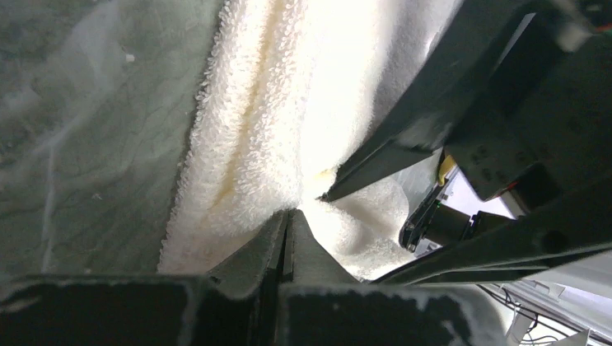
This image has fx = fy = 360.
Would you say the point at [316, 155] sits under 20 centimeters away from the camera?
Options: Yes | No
Yes
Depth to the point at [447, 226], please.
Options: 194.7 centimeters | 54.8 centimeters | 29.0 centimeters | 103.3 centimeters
54.8 centimeters
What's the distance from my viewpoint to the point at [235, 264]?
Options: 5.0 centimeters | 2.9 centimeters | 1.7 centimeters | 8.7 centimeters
8.7 centimeters
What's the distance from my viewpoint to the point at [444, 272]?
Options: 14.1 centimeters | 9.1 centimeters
14.1 centimeters
